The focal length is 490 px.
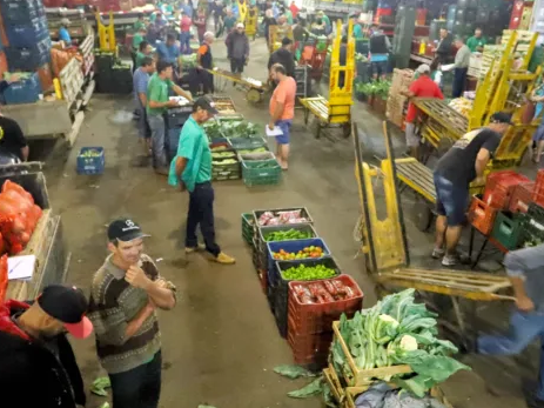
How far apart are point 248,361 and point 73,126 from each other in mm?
8535

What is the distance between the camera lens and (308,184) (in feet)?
31.4

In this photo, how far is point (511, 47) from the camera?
804 centimetres

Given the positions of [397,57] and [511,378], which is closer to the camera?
[511,378]

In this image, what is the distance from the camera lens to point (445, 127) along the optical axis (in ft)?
27.9

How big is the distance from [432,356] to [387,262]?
1827 mm

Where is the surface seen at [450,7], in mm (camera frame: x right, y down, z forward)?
(6521, -7108, 17660)

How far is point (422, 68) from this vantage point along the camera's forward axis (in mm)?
10083

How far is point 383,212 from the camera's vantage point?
8.79m

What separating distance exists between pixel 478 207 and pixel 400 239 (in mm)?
1973

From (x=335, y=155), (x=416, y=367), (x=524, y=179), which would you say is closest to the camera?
(x=416, y=367)

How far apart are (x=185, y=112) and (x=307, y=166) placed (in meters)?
2.77

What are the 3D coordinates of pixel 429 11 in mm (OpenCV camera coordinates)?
(6650, -8067, 20443)

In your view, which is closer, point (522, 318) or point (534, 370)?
point (522, 318)

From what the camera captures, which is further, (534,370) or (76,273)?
(76,273)

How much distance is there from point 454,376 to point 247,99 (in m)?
11.5

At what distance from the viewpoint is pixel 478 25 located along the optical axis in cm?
1691

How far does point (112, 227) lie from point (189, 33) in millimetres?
18983

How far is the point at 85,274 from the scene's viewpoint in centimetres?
658

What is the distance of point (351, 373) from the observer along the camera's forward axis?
3905mm

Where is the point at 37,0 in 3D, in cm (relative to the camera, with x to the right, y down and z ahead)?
(-521, -451, 1119)

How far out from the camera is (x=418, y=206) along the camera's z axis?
8.73m

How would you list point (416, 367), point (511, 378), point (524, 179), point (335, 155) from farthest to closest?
point (335, 155)
point (524, 179)
point (511, 378)
point (416, 367)
